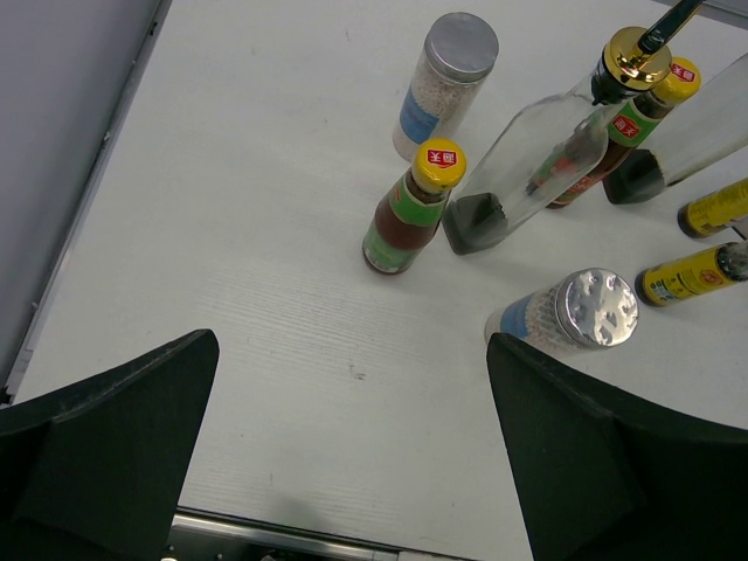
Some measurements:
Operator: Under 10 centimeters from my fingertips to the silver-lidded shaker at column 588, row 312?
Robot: no
